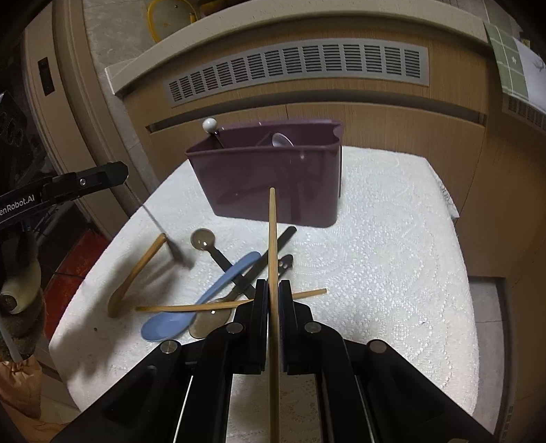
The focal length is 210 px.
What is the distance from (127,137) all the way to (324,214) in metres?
0.654

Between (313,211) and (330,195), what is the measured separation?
2.9 centimetres

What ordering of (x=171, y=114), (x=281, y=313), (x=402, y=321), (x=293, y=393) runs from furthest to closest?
(x=171, y=114), (x=402, y=321), (x=293, y=393), (x=281, y=313)

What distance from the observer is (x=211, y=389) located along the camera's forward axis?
0.150 feet

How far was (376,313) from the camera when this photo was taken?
163 mm

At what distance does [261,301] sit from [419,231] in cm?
22.4

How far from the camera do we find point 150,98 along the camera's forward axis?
1.489ft

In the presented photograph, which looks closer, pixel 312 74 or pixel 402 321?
pixel 402 321

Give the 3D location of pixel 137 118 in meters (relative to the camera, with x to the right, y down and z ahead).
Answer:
(-0.422, -0.330, 0.512)

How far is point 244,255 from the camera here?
0.236 metres

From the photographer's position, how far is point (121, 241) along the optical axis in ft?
1.033

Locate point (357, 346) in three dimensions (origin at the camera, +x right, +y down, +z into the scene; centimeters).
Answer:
(3.3, 4.8, 6.8)

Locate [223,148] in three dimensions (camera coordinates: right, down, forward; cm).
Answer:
(-7.4, -10.9, 29.8)

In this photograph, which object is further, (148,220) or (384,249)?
(148,220)

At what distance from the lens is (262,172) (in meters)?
0.224

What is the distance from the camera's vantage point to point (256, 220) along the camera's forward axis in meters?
0.285

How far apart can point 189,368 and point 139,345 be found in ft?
0.590

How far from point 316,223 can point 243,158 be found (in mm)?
113

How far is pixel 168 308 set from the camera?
19.2 centimetres

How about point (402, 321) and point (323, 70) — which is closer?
point (402, 321)

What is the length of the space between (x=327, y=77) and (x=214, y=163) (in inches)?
10.96

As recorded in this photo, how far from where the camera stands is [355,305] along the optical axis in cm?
17.4

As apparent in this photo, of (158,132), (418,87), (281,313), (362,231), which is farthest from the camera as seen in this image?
(158,132)
